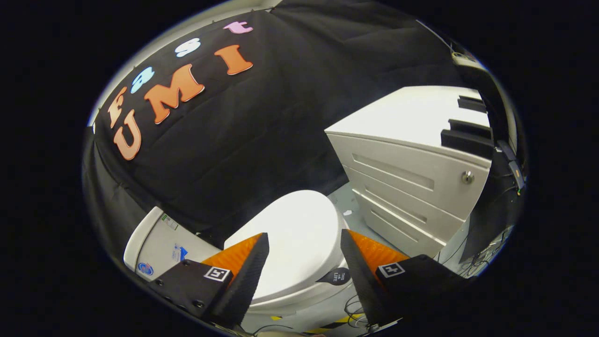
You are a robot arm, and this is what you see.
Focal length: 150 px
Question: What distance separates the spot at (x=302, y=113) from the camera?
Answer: 37.7 inches

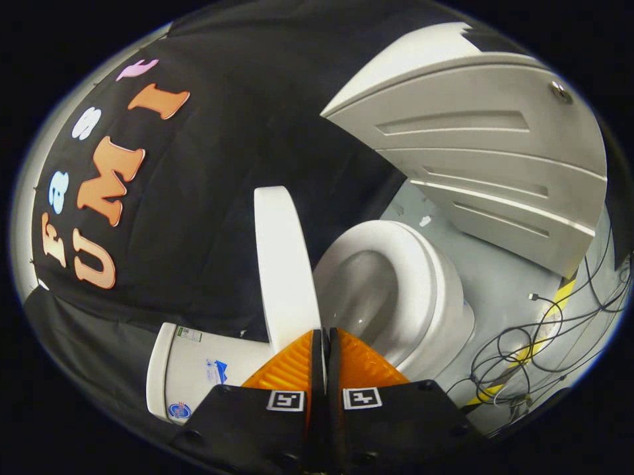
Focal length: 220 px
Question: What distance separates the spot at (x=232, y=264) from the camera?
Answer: 39.9 inches

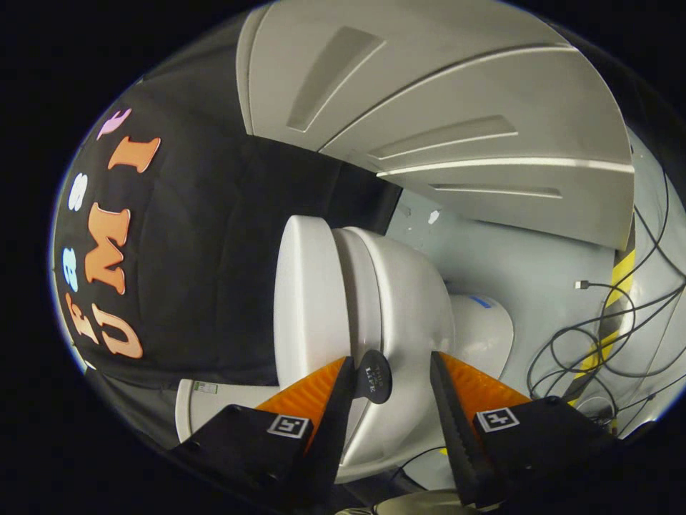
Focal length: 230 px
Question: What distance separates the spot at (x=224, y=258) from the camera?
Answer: 28.4 inches

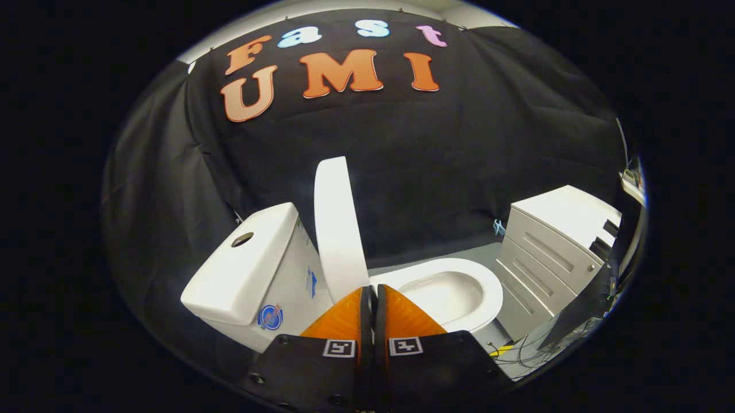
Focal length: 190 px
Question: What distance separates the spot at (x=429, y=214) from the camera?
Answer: 45.0 inches

